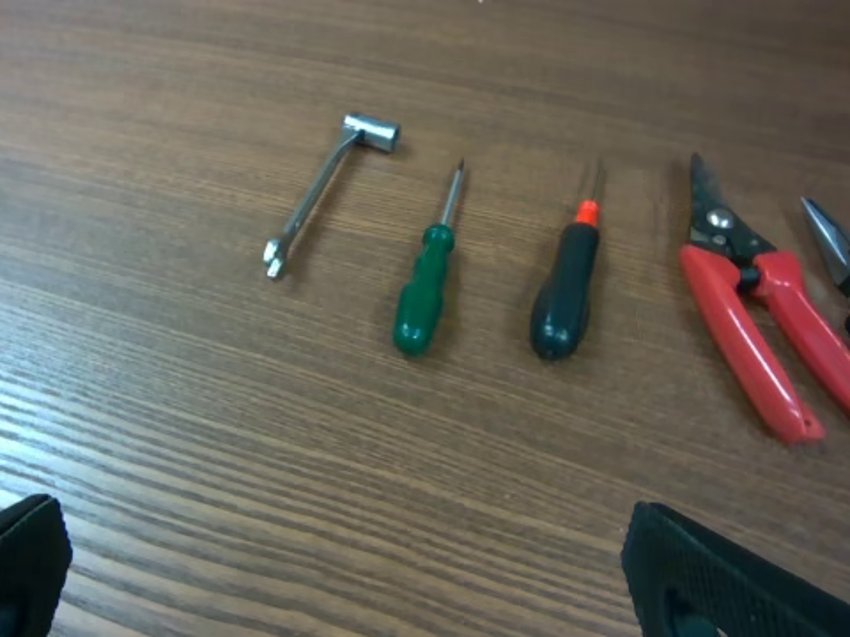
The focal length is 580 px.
Side of the orange-handled pliers at (734, 264) with respect to the end effector: left or right? right
What's the distance from the claw tips to the green screwdriver at (424, 292)? 160 millimeters
Measured only along the gripper's pointing direction, how far away from the fingertips is the orange-handled pliers at (734, 264)? 176 millimeters
